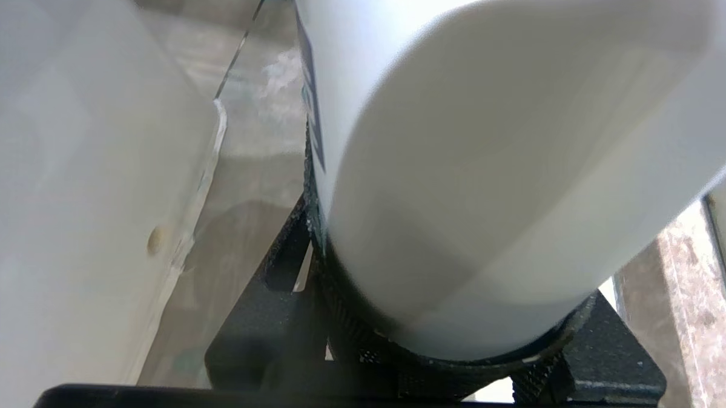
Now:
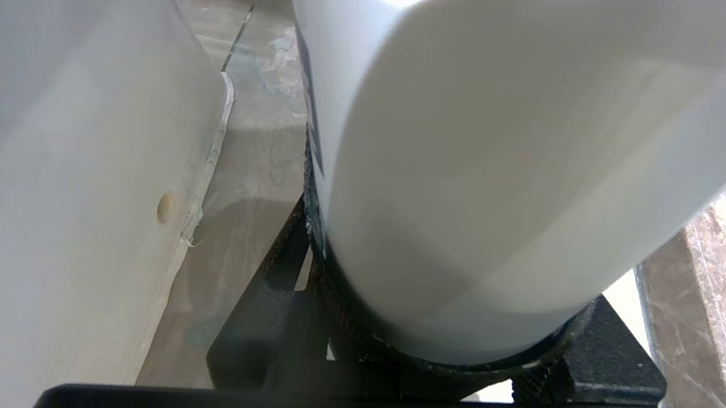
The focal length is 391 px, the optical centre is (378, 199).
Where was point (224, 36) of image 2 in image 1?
[218, 62]
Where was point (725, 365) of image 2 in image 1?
[696, 398]
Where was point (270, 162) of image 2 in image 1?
[261, 189]
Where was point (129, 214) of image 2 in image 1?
[120, 251]
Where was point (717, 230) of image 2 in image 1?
[694, 261]
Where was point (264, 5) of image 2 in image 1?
[259, 30]
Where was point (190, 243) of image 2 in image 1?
[181, 270]
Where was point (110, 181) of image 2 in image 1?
[101, 224]
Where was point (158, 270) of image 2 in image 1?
[149, 299]
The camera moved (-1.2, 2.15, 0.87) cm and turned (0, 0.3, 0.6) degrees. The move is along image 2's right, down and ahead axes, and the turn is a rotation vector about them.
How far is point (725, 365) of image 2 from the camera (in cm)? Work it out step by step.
Match in image 1: (696, 398)
Lens distortion: small
Without the rotation = (696, 398) rotated by (0, -0.3, -0.6) degrees = (695, 394)
Parallax in x = 695 - 725 = -30 px
Pixels from centre = 695 - 378 = 317 px
Depth = (focal length × move right - pixels from centre × move ahead) / parallax = (391 × (-1.2) - 317 × 0.87) / (-30) = (-469.2 - 275.79) / (-30) = -744.99 / (-30) = 24.8 cm
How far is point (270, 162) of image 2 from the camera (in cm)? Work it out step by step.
Match in image 1: (261, 189)
Lens distortion: small
Without the rotation = (261, 189) rotated by (0, -0.3, -0.6) degrees = (259, 190)
Parallax in y = 190 - 162 = 28 px
Pixels from centre = 190 - 199 = -9 px
Depth = (focal length × move down - pixels from centre × move ahead) / parallax = (391 × 2.15 - (-9) × 0.87) / 28 = (840.65 - (-7.83)) / 28 = 848.48 / 28 = 30.3 cm
